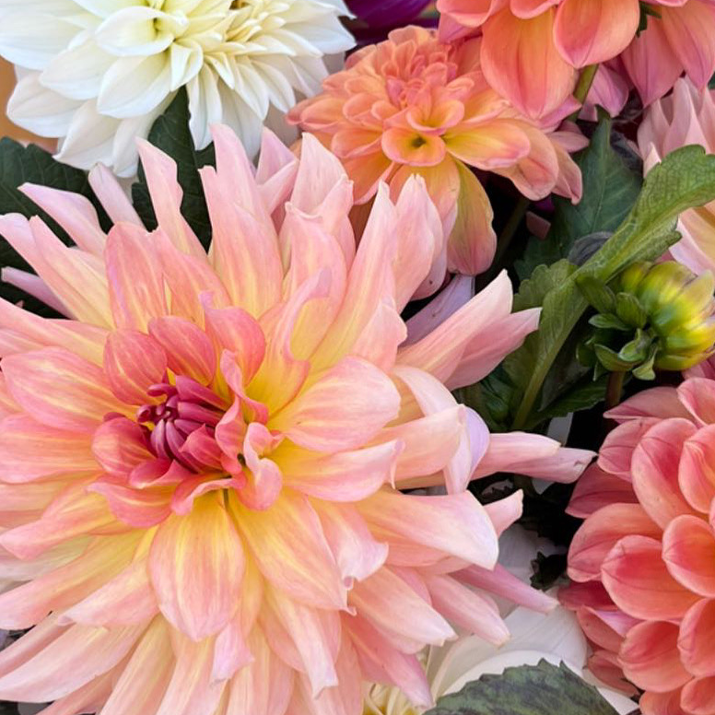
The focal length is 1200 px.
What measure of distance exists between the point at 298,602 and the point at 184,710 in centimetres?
4

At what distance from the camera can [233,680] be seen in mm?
289

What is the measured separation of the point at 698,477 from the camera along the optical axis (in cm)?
31

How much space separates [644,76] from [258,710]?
22 centimetres

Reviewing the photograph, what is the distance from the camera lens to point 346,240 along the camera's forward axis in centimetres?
30

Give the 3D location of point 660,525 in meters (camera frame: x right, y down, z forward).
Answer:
(0.08, 0.04, 0.31)

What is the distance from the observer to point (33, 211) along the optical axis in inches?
16.1

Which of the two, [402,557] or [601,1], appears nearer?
[402,557]

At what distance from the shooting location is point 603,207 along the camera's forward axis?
1.22ft

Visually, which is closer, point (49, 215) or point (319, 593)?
point (319, 593)

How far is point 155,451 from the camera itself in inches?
11.4

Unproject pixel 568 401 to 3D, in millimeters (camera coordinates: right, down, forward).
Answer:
(62, 13, 356)

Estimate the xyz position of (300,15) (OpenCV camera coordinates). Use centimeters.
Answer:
(-2, -12, 43)

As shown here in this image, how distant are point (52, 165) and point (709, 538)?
252mm

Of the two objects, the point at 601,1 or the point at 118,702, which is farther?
the point at 601,1

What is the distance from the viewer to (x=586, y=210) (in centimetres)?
37

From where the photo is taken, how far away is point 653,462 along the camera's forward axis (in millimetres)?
316

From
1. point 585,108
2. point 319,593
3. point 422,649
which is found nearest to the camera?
point 319,593

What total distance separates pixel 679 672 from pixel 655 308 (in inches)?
3.7

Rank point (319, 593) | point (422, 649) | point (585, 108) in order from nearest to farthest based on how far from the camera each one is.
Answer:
point (319, 593), point (422, 649), point (585, 108)

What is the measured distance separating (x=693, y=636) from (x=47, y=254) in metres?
0.19

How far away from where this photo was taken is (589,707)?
0.33 metres

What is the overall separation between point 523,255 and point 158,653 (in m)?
0.18
